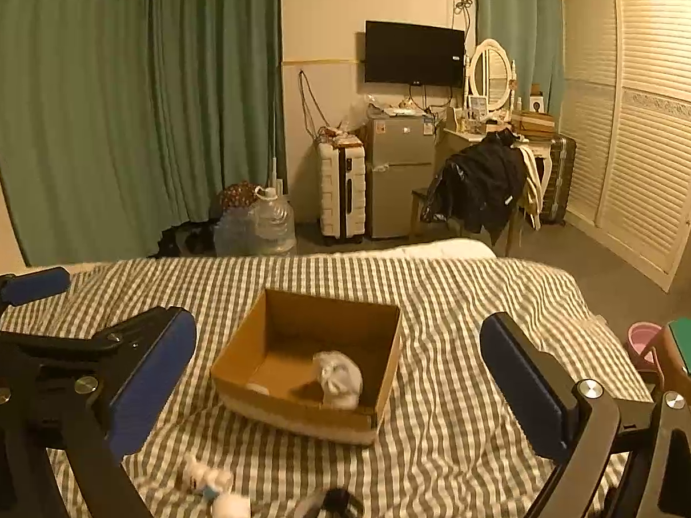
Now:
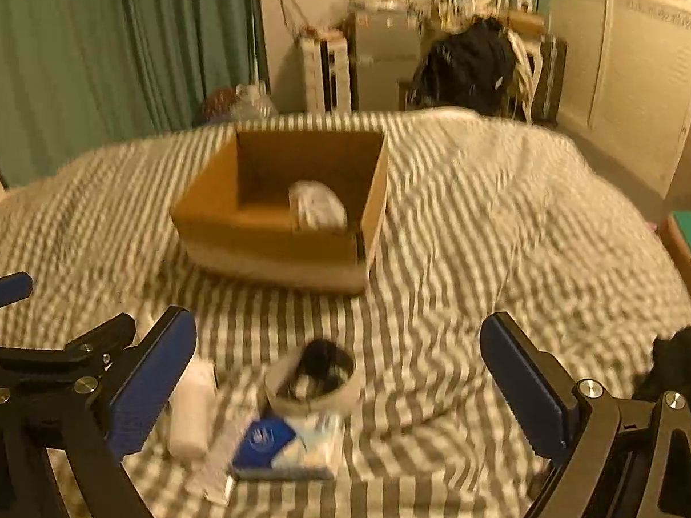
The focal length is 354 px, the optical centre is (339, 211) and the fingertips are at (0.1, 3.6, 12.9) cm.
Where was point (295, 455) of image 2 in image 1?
out of view
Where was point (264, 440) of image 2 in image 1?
out of view
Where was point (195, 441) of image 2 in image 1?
out of view
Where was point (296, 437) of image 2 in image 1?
out of view
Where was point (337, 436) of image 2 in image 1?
out of view
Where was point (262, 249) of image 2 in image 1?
[292, 414]
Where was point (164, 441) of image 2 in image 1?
out of view
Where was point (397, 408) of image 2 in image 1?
out of view
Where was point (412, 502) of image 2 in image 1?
out of view
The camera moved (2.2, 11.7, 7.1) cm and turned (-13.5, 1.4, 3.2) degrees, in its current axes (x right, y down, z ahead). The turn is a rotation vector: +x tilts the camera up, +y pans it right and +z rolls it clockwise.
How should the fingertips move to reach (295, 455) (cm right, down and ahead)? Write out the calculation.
In image 1: out of view, so can't triangulate
Depth by eye ~ 18.9 cm
Right of the camera ~ -2.9 cm
Down from the camera ~ 15.9 cm
Offset = (right, down, depth) - fingertips = (-2.9, 15.9, 18.9) - (0.1, 3.6, 12.9) = (-3.0, 12.3, 6.0) cm
Between the fingers? no
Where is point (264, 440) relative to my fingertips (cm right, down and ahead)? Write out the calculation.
In image 1: out of view, so can't triangulate
Depth by eye ~ 20.5 cm
Right of the camera ~ -5.2 cm
Down from the camera ~ 16.0 cm
Offset = (right, down, depth) - fingertips = (-5.2, 16.0, 20.5) - (0.1, 3.6, 12.9) = (-5.3, 12.4, 7.6) cm
Between the fingers? no
